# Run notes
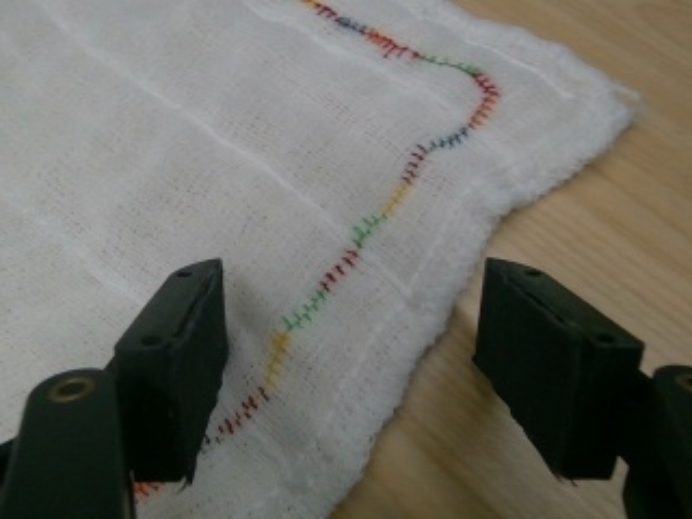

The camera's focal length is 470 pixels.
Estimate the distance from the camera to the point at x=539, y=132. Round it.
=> 14 cm
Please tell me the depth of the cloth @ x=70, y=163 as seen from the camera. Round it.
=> 12 cm
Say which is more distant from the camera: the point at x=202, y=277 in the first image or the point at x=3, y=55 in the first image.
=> the point at x=3, y=55 in the first image
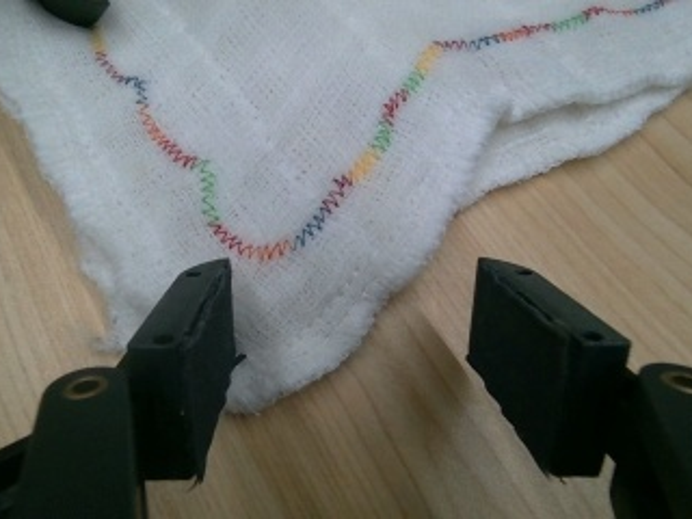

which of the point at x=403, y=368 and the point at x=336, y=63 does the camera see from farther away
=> the point at x=336, y=63
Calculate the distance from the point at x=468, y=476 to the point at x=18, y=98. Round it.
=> 15 cm
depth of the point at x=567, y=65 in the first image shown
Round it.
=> 15 cm
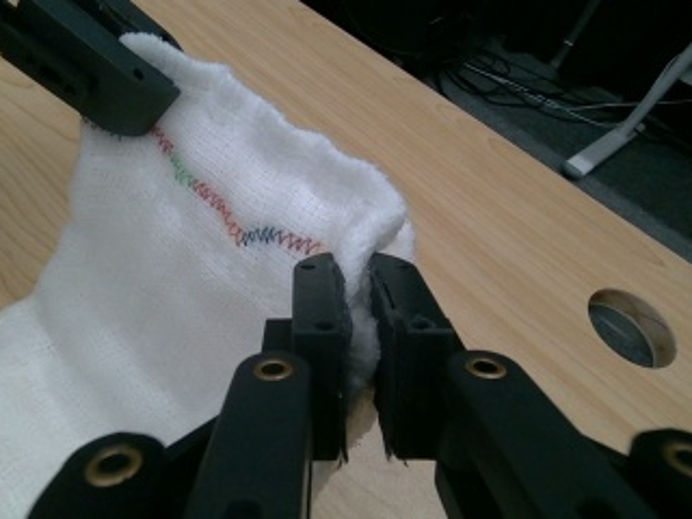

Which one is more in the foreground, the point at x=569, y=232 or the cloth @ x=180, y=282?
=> the cloth @ x=180, y=282
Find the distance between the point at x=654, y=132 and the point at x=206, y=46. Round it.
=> 192 cm
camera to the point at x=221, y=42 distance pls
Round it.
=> 35 cm
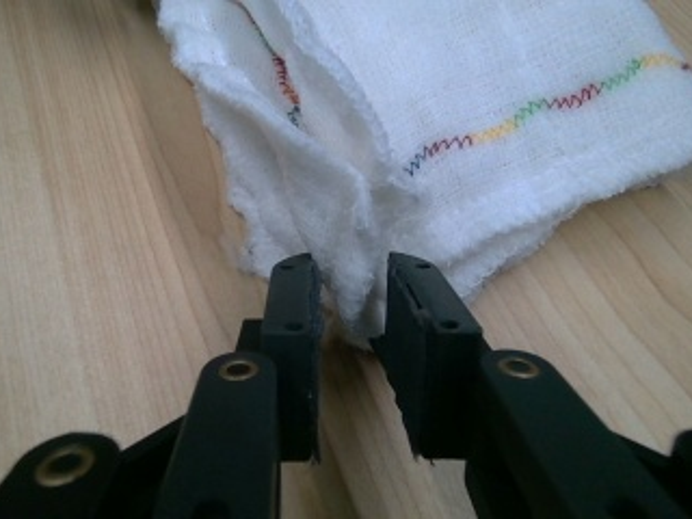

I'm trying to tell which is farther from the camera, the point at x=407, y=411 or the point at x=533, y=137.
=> the point at x=533, y=137
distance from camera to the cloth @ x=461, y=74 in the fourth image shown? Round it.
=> 13 cm
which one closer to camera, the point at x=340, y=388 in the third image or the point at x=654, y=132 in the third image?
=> the point at x=340, y=388 in the third image
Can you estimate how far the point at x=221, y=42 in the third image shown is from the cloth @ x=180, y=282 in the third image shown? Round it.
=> 29 cm
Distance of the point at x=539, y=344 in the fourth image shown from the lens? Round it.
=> 12 cm
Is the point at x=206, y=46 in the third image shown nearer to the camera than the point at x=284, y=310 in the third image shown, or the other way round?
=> the point at x=284, y=310 in the third image shown
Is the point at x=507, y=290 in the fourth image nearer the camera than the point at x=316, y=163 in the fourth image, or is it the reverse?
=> the point at x=316, y=163 in the fourth image
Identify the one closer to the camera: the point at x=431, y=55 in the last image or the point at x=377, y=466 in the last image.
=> the point at x=377, y=466 in the last image
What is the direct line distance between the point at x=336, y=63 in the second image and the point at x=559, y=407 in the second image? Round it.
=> 11 cm
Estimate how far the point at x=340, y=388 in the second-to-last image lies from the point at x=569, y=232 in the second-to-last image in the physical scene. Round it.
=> 28 cm
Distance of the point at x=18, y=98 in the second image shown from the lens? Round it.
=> 12 cm
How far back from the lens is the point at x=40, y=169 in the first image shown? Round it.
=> 12 cm
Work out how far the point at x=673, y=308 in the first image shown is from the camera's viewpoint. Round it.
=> 12 cm
